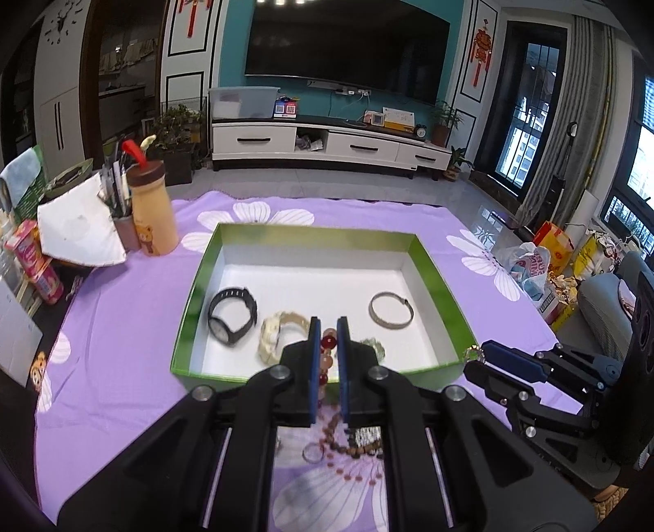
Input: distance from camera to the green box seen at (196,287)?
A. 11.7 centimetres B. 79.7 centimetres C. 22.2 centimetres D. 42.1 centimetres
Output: C
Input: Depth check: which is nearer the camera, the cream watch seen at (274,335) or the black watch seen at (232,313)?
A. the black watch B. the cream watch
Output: B
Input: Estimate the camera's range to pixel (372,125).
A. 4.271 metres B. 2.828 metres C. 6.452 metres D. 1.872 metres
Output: D
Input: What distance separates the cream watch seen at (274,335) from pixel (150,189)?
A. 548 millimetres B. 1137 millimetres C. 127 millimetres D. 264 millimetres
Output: D
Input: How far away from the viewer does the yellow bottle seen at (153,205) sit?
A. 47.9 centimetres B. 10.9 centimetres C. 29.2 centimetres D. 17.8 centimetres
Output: C
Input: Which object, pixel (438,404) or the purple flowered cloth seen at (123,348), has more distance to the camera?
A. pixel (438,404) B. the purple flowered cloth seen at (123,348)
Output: B
